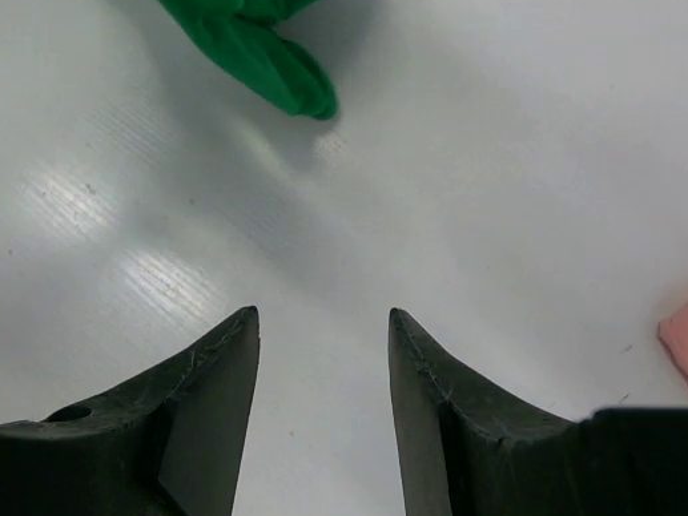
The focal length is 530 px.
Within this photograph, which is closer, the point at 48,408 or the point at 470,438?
the point at 470,438

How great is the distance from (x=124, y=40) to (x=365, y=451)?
1.139 ft

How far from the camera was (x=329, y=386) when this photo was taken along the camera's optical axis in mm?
382

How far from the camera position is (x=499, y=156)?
1.225 feet

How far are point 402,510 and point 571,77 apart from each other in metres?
0.336

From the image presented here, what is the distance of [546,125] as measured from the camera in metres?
0.372

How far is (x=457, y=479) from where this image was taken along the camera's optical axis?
6.2 cm

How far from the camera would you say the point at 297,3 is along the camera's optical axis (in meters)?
0.338

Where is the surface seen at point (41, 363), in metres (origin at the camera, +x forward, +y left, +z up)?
(0.387, 0.226, -0.079)

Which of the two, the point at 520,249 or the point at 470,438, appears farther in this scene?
the point at 520,249

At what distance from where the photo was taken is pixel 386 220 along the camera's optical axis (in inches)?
14.81

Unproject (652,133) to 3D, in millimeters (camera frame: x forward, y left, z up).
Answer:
(370, -220, 89)

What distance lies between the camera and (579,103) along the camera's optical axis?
1.216ft

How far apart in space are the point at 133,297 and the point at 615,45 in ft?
1.284

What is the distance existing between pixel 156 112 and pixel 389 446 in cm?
29.7

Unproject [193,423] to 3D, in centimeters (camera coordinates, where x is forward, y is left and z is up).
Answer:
(8.5, 2.5, -2.7)

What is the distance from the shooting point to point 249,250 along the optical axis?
0.379m

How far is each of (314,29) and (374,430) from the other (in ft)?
0.960

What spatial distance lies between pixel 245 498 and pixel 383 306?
17.6 centimetres

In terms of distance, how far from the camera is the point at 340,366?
381 millimetres
